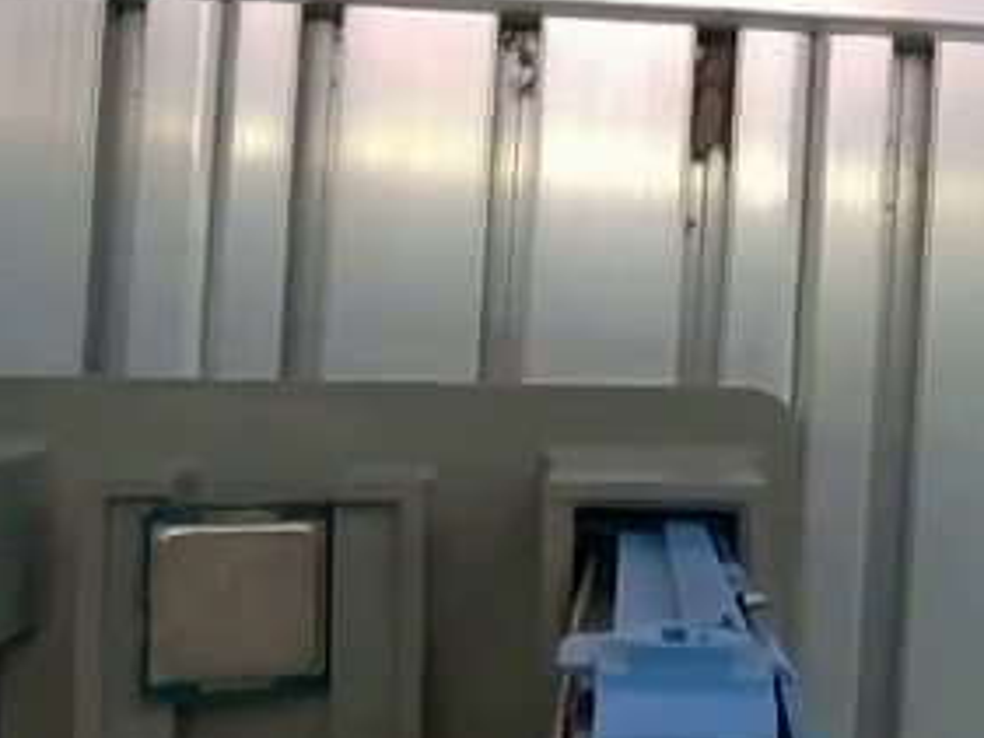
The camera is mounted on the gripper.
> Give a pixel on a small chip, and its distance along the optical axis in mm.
(236, 603), 260 millimeters
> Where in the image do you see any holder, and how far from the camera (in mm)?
(456, 442), 269 millimeters
